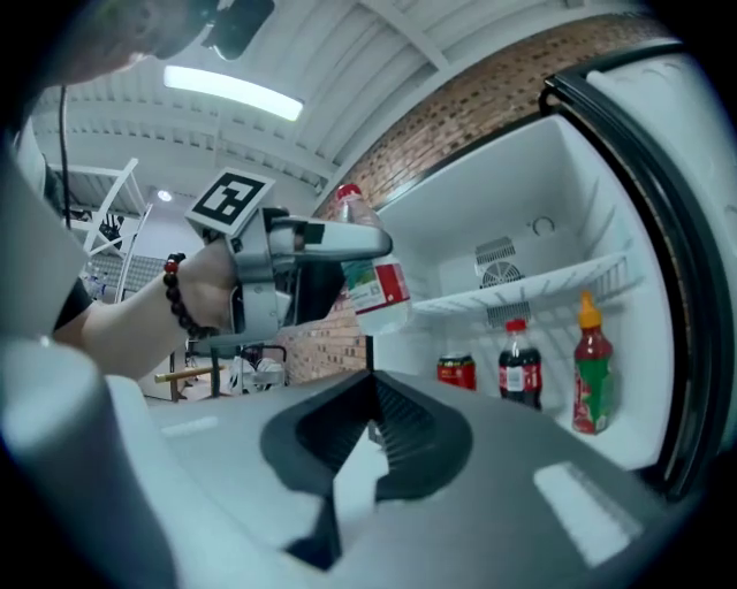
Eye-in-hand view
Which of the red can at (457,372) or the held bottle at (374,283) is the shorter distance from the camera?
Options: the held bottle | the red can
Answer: the held bottle
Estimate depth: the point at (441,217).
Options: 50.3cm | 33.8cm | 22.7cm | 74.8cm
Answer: 33.8cm
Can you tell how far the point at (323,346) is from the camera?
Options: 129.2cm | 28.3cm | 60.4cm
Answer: 129.2cm
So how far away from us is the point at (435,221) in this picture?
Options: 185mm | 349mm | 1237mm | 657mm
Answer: 349mm
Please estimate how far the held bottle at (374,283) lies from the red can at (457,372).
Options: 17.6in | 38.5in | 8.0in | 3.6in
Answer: 8.0in
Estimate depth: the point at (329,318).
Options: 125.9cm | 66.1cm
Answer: 125.9cm
